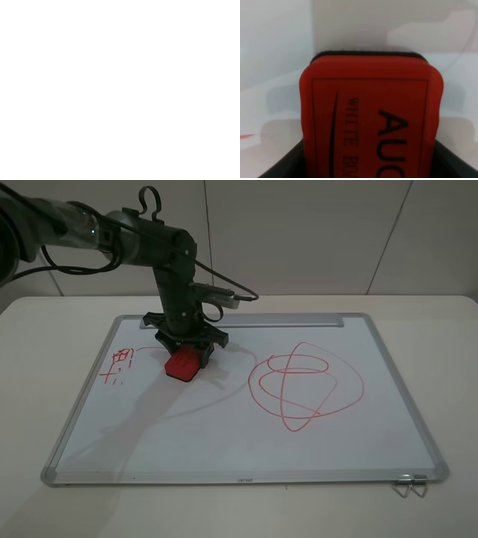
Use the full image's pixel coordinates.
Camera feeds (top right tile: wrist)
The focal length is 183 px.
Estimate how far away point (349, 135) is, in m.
0.08
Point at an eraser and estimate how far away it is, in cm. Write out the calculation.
Location: (370, 119)
Edge pixels: (301, 116), (438, 116)
Span in the image = 438 − 301 = 137 px
Actual span ≈ 5.9 cm
Depth = focal length × actual span ÷ span in the image = 183 × 5.9 ÷ 137 = 7.9 cm
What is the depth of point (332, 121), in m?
0.08
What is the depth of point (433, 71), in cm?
7.5
